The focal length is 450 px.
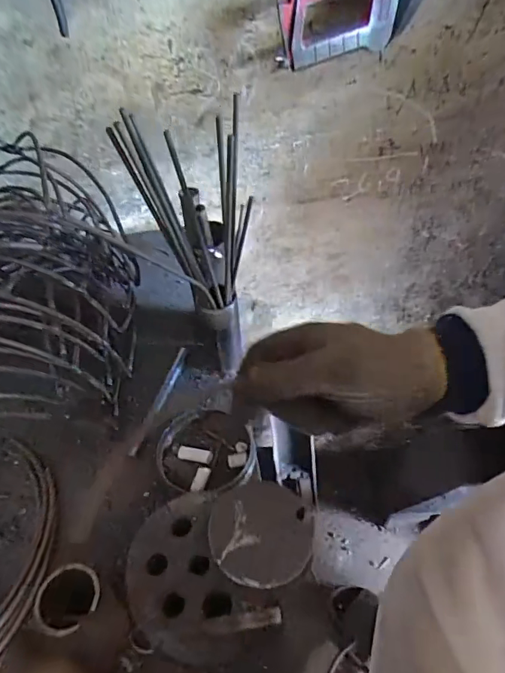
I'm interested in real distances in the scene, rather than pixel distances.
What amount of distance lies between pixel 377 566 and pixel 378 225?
874 millimetres

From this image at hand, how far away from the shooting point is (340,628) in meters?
1.08

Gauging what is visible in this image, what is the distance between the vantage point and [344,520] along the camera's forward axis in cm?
126.8

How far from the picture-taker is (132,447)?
44.5cm

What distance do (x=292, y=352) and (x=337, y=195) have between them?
1.761 ft

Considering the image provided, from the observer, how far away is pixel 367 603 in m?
1.10

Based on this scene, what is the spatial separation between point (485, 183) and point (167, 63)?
1.842 ft

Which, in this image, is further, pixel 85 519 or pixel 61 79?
pixel 61 79

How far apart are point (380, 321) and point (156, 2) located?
713 millimetres

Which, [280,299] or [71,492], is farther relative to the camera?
[280,299]

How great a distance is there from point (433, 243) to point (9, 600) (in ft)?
2.72

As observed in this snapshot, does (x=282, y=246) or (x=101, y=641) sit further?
(x=282, y=246)

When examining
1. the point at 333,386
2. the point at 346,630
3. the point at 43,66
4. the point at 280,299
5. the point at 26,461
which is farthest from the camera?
the point at 346,630

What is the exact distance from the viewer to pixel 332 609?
3.600 ft

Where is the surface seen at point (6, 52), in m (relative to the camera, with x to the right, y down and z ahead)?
(-0.297, -0.343, 0.548)

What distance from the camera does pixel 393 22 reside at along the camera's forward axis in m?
0.56

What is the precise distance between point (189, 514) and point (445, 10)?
27.59 inches

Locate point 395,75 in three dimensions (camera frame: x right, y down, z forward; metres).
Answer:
(0.201, -0.369, 0.638)

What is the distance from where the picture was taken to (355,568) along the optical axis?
3.850 ft

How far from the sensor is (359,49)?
0.57 metres

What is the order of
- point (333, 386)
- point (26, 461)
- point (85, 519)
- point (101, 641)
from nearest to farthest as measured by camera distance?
point (333, 386), point (101, 641), point (85, 519), point (26, 461)

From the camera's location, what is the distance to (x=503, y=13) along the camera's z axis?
23.42 inches

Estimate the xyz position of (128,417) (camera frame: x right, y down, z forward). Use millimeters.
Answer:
(-128, 84, 471)
